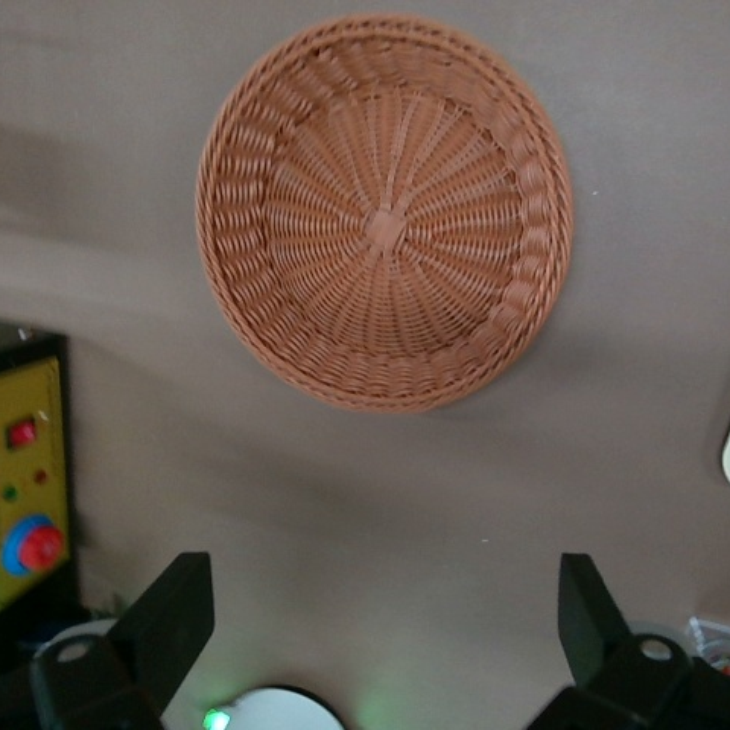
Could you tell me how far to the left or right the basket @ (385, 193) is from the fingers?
2.6 centimetres to the left
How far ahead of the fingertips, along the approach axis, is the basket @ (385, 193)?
34.8 centimetres
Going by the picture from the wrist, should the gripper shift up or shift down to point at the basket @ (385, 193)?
Up
